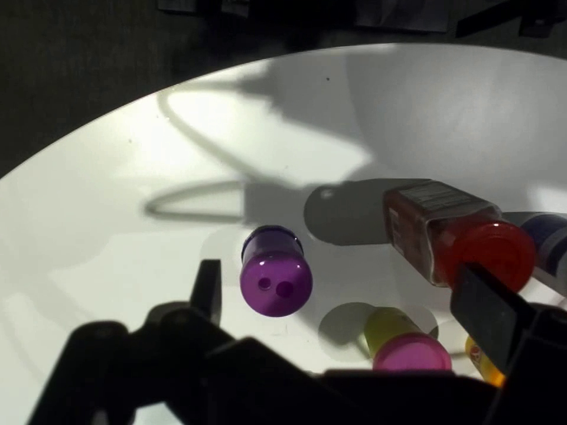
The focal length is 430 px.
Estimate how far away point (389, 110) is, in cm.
29.4
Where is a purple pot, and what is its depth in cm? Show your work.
Position in the image: (274, 277)
Endpoints: (240, 271), (310, 271)
Apparent size = 310 - 240 = 70 px
Actual size ≈ 4.1 cm
Depth = focal length × actual size / apparent size = 430 × 4.1 / 70 = 25.2 cm
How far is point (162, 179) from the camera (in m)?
0.307
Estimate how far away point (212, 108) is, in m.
0.294
